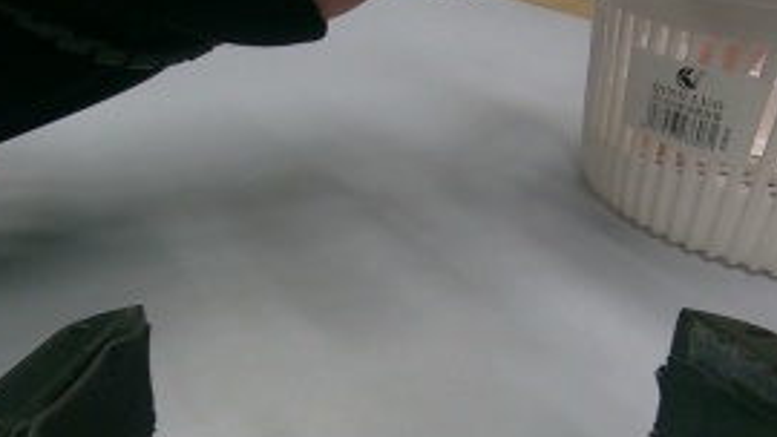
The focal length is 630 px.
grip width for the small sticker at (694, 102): 27 millimeters.
